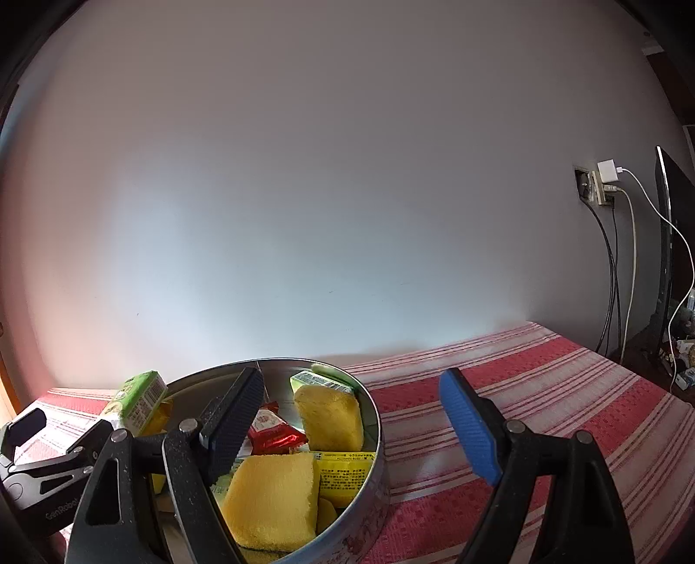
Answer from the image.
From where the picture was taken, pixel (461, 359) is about 0.37 meters away.
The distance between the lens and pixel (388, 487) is 0.17 meters.
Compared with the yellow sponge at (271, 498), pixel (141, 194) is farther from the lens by 0.20 meters.
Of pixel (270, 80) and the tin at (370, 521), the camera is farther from pixel (270, 80).
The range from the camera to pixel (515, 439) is 0.06 meters.
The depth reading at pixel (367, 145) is 0.35 meters.
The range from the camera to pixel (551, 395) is 0.23 meters.
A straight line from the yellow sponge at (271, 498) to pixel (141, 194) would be 0.47 meters long.
